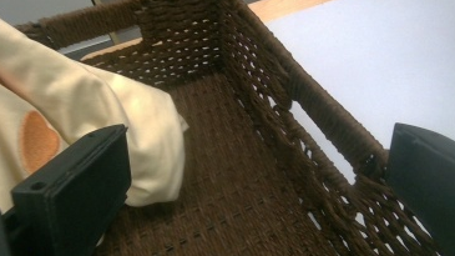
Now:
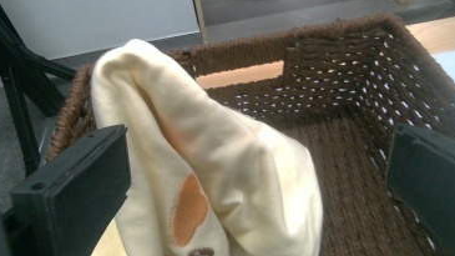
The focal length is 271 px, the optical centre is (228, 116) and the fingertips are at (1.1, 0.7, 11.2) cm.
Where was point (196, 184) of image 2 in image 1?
[41, 120]
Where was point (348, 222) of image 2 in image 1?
[219, 151]
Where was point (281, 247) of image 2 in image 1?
[136, 164]
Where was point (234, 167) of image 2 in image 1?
[73, 99]
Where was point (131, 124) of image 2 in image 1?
out of view
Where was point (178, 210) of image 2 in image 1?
[25, 142]
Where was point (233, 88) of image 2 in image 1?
[100, 57]
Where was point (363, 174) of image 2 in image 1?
[230, 112]
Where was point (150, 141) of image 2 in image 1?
out of view
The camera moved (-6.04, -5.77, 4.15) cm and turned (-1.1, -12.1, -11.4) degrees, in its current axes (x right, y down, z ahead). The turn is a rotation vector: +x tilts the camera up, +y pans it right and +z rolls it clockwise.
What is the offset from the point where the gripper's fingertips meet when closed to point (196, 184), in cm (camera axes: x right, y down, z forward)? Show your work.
Same point in image 1: (41, 120)
Lens distortion: small
Without the rotation = (41, 120) rotated by (1.1, 12.1, 11.4) degrees = (118, 87)
Disparity in y = 87 − 184 = -97 px
Pixels from centre = 87 − 116 = -29 px
Depth = (focal length × move down − pixels from centre × move ahead) ÷ disparity = (271 × (-5.77) − (-29) × 4.15) ÷ (-97) = (-1563.67 − (-120.35)) ÷ (-97) = -1443.32 ÷ (-97) = 14.9 cm
Right of the camera = (x − centre x) × depth ÷ focal length = (196 − 228) × 14.9 ÷ 271 = -1.8 cm
Down from the camera = (y − centre y) × depth ÷ focal length = (184 − 116) × 14.9 ÷ 271 = 3.7 cm
From the fingertips = (right, down, depth) − fingertips = (-1.8, 3.7, 14.9) − (1.1, 0.7, 11.2) = (-2.9, 3.0, 3.7) cm
Would closing now pinch that exact spot? no
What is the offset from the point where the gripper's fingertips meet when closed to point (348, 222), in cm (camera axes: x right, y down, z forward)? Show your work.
Same point in image 1: (219, 151)
Lens distortion: small
Without the rotation = (219, 151) rotated by (1.1, 12.1, 11.4) degrees = (270, 149)
Disparity in x = 270 − 348 = -78 px
Pixels from centre = 270 − 228 = 42 px
Depth = (focal length × move right − pixels from centre × move ahead) ÷ disparity = (271 × (-6.04) − 42 × 4.15) ÷ (-78) = (-1636.84 − 174.3) ÷ (-78) = -1811.14 ÷ (-78) = 23.2 cm
Right of the camera ≈ 10.4 cm
Down from the camera ≈ 9.2 cm
From the fingertips = (right, down, depth) − fingertips = (10.4, 9.2, 23.2) − (1.1, 0.7, 11.2) = (9.3, 8.5, 12.0) cm
Would closing now pinch that exact spot? no
